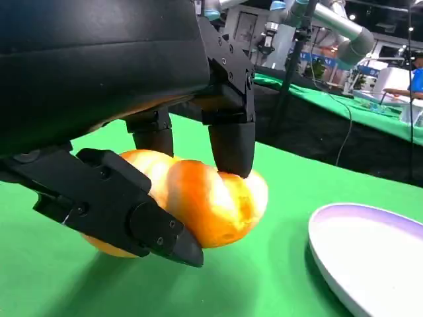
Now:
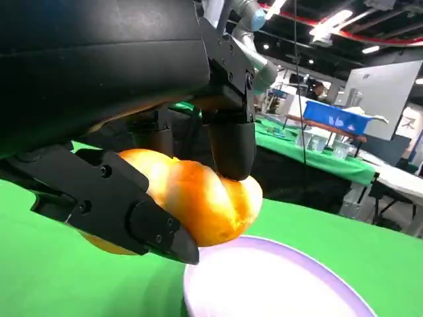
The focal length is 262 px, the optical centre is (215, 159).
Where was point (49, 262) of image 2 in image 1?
hidden
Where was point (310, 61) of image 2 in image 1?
[410, 29]
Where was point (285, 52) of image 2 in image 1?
[375, 21]
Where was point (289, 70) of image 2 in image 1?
[379, 42]
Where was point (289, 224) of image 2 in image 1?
[405, 202]
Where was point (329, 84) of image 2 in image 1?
out of view
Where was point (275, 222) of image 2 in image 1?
[388, 198]
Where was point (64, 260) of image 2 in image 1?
hidden
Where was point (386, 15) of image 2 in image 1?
out of view
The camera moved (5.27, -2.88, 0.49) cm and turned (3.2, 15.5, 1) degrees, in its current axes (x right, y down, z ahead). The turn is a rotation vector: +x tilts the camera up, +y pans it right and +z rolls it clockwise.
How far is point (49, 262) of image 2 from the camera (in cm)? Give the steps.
In image 1: hidden, so can't triangulate
Depth by eye ~ 24.3 cm
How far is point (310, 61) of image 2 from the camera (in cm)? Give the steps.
In image 1: (410, 29)
Lens distortion: small
Corrected for the turn = (410, 29) rotated by (-3.2, -15.5, -1) degrees = (312, 61)
Shift in x = 312 - 310 = 2 px, too small to triangulate
Depth by eye ~ 551.9 cm
